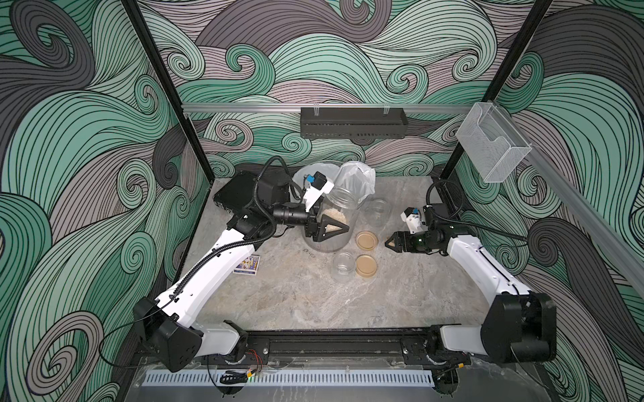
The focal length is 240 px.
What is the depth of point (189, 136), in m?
1.052
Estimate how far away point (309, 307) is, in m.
0.842
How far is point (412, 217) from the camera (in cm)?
79.7
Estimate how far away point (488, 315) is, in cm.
44.8
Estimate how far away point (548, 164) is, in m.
0.699
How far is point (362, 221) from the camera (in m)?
1.074
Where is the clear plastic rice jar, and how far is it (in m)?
(378, 212), 0.995 m
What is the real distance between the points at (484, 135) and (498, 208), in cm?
28.6
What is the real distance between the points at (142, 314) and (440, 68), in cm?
108.6
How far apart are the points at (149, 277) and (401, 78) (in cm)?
113.4
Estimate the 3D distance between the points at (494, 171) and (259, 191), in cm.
76.2
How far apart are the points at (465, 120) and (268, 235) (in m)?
0.887
